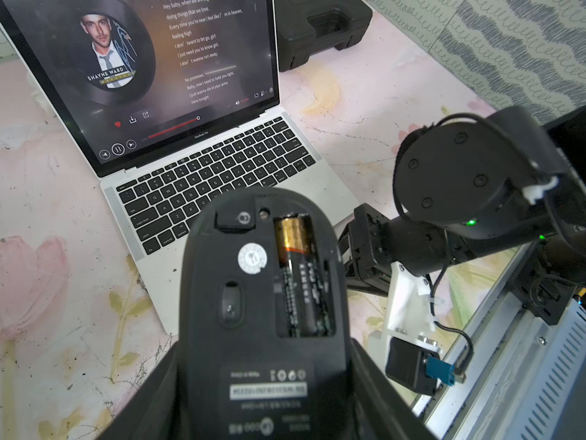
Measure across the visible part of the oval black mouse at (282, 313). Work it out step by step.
Physical span ≈ 5.6 cm
Edges: (179, 313), (348, 313)
Apparent span = 348 - 179 = 169 px
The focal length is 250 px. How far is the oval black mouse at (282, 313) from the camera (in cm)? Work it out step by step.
Distance from the camera = focal length * physical span / apparent span = 250 * 5.6 / 169 = 8.3 cm
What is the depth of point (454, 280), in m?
0.359
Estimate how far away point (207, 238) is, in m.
0.087
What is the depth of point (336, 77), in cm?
49.9
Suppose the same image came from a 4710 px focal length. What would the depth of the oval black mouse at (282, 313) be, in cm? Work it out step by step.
Distance from the camera = focal length * physical span / apparent span = 4710 * 5.6 / 169 = 156.1 cm
